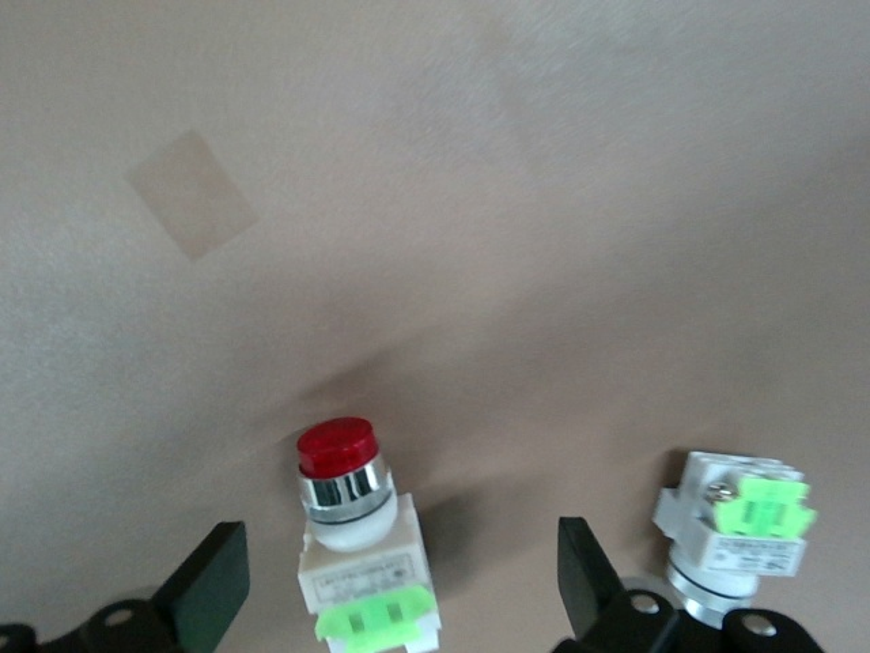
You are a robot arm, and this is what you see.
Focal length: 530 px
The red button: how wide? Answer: 2.2 cm
